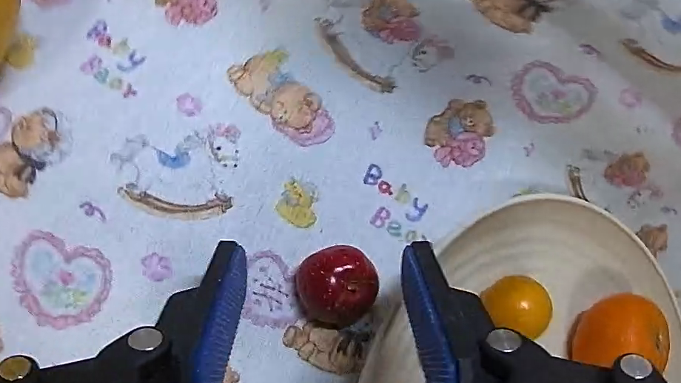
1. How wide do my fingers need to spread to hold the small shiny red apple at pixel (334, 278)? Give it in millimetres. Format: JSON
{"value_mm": 27}
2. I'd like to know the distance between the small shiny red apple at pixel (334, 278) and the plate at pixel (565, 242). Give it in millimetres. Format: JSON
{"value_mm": 114}
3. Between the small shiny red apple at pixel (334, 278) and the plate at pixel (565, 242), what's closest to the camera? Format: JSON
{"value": "small shiny red apple"}
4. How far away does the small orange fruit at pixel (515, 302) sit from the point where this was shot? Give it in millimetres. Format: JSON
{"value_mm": 148}
